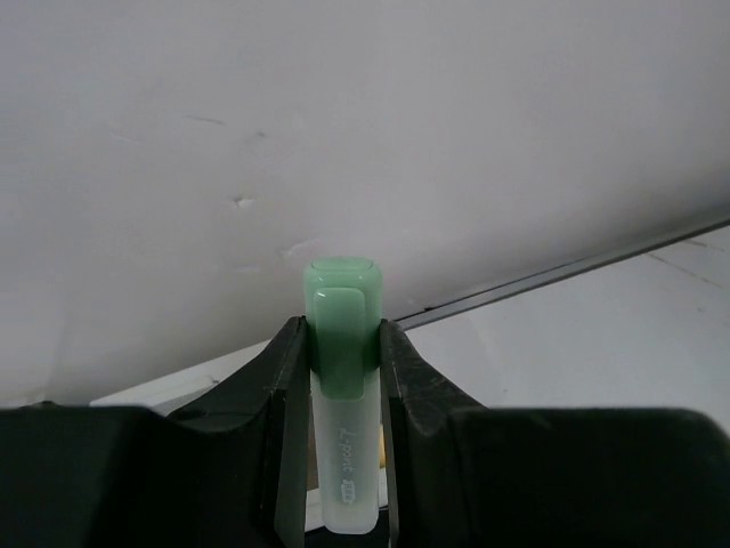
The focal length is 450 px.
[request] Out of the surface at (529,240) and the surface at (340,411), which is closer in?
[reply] The surface at (340,411)
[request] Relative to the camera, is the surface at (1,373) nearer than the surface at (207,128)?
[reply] No
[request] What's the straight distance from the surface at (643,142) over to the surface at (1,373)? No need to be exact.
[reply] 54 centimeters
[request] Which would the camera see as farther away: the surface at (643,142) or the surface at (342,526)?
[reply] The surface at (643,142)
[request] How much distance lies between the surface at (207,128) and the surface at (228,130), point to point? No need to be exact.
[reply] 1 centimeter
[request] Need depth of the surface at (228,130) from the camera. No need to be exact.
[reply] 23 centimeters
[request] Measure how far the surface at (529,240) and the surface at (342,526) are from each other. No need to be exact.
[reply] 29 centimeters
